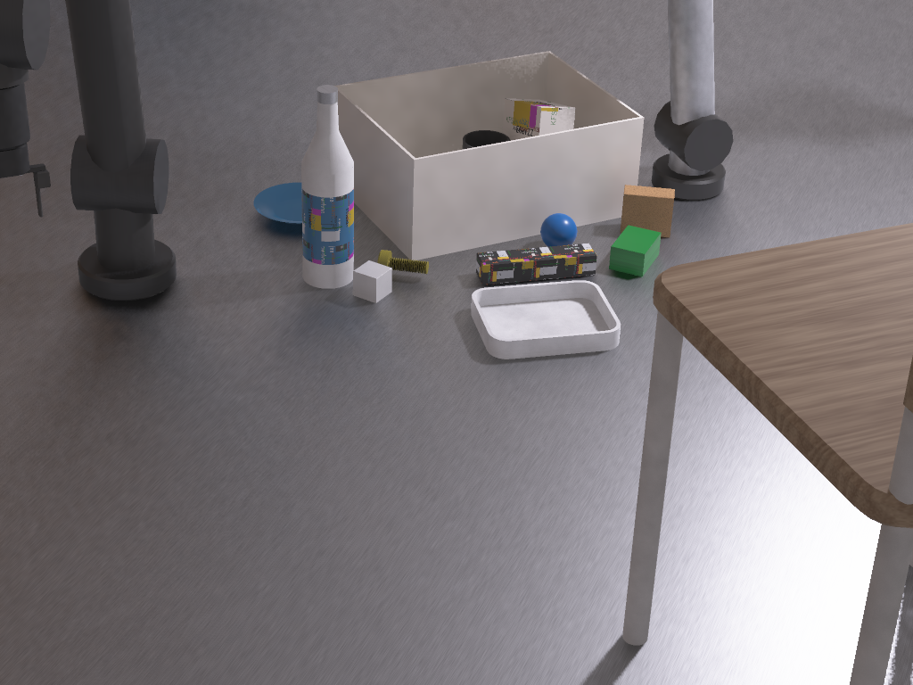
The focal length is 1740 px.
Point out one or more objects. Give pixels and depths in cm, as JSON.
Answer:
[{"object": "block", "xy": [635, 251], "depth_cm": 261.9}, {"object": "box", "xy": [647, 209], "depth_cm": 272.4}]

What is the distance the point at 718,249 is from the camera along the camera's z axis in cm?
271.8

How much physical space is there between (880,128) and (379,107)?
0.94 m

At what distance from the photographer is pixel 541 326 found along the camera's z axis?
98.00 inches

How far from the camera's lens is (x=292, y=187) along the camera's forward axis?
2.82 m

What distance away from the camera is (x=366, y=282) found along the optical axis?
2.53 metres

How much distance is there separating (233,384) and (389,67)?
114.5cm

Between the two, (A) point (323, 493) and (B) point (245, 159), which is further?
(B) point (245, 159)

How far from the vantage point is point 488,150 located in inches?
102.98

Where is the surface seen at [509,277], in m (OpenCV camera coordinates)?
(0.079, -0.097, 2.597)

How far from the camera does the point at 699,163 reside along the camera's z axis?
2.83 m

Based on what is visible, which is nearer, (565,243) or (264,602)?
(264,602)

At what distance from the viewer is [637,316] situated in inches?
99.64

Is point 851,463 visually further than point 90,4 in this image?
No

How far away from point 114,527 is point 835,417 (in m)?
0.95

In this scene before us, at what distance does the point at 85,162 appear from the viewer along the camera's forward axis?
243.7 centimetres

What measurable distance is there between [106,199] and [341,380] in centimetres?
43.4

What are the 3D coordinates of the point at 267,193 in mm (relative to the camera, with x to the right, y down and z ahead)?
(-305, -240, 2798)
